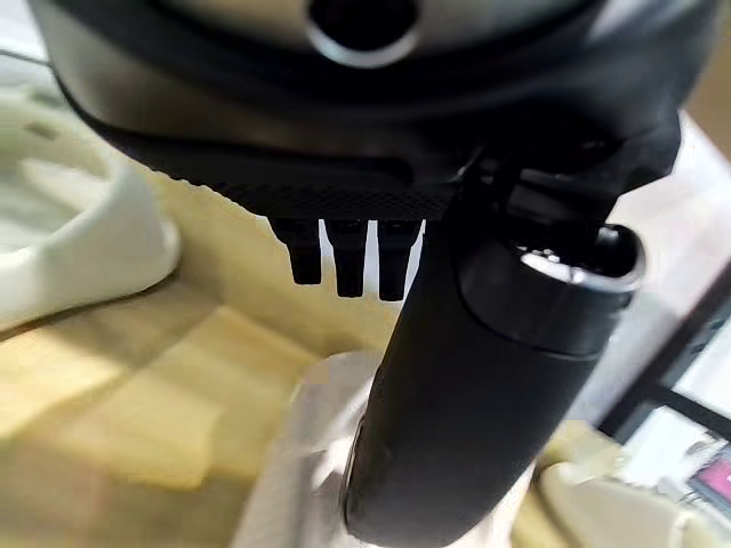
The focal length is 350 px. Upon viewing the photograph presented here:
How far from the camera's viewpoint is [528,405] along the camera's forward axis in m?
0.063

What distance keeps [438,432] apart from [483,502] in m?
0.023

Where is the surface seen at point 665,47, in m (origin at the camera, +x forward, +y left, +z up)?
(0.041, -0.034, 0.028)

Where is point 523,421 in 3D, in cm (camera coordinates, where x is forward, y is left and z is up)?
(6.5, -2.6, -2.5)

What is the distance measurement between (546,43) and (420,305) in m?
0.042

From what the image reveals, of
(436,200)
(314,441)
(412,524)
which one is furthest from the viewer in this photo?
(314,441)

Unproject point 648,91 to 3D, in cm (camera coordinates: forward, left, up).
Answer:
(4.6, -3.5, 2.6)

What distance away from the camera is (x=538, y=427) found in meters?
0.066

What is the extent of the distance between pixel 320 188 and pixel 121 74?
0.031 meters

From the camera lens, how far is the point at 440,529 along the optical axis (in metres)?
0.089

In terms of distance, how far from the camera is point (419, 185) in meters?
0.059

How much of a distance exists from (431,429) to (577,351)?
0.106 ft

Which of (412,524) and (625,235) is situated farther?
(412,524)

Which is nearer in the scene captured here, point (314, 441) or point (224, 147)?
point (224, 147)

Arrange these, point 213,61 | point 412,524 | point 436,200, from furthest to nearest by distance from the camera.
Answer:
point 412,524 → point 436,200 → point 213,61

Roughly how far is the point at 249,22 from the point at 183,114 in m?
0.018

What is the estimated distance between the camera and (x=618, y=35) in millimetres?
39

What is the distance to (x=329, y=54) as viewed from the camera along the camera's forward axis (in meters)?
0.042

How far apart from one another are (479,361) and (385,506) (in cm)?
5.3

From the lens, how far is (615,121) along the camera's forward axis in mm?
48

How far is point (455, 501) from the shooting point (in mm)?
80

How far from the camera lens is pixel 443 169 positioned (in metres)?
0.056
